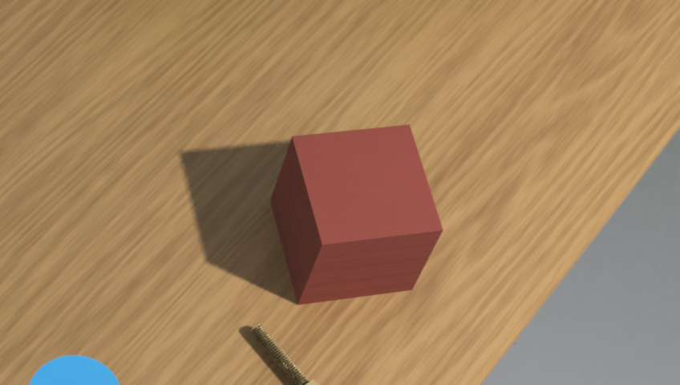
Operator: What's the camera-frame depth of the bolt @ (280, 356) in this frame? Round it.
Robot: Around 72 cm.
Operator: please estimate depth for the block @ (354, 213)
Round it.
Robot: It's 71 cm away.
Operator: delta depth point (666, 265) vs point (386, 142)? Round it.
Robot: Close to 86 cm.
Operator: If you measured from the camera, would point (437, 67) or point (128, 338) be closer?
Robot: Point (128, 338) is nearer the lens.
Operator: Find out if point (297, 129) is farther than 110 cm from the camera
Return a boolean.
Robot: false
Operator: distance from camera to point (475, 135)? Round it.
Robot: Somewhere near 81 cm.
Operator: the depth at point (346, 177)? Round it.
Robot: Maybe 72 cm.
